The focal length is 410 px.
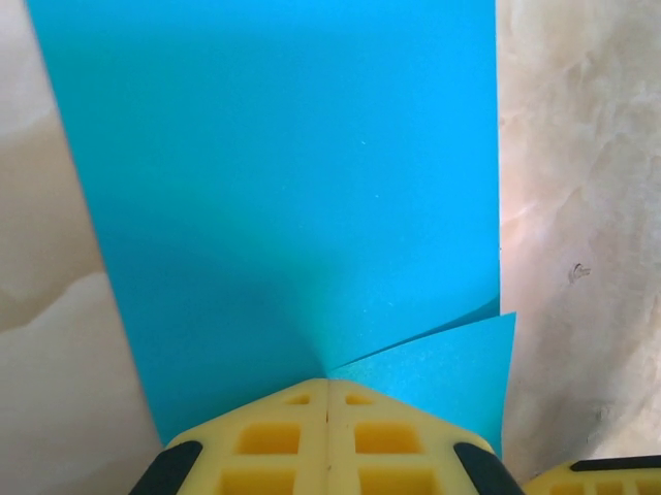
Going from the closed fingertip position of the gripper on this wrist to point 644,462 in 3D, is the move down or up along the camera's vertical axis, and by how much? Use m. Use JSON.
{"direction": "down", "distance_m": 0.027}

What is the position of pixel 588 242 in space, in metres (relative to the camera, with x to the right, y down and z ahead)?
(0.098, -0.003, 0.149)

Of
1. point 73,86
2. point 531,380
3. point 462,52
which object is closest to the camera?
point 73,86

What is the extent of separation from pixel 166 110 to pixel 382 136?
48 mm

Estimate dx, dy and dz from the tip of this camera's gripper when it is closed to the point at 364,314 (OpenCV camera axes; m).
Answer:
(0.009, -0.019, 0.005)

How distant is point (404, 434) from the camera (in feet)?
0.232

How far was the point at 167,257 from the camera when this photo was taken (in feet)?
0.240

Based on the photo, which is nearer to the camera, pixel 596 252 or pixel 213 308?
pixel 213 308

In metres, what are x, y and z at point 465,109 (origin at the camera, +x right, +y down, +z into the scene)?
(0.037, -0.037, 0.107)

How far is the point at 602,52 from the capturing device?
137mm

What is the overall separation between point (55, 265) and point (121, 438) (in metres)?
0.034

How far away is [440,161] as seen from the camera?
0.344 feet

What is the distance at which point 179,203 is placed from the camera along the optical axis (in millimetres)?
73

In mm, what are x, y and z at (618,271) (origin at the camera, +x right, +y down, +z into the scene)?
(120, 8, 164)

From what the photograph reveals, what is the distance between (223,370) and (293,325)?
0.057 ft

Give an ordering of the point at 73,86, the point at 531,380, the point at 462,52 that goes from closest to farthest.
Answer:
the point at 73,86 → the point at 462,52 → the point at 531,380

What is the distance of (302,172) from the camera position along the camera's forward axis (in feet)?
0.279

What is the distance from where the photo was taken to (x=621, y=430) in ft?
0.608

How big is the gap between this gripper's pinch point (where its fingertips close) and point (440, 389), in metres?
0.040

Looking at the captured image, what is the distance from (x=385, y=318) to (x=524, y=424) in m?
0.081

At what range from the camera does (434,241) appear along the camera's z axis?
108mm

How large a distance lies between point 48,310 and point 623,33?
0.190 metres

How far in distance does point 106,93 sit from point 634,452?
0.259 meters

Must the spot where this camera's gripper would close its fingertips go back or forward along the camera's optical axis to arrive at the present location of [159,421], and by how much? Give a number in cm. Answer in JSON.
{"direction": "back", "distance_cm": 1.8}

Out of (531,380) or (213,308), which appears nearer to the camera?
(213,308)

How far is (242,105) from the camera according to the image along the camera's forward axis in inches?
3.02

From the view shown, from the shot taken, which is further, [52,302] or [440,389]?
[440,389]
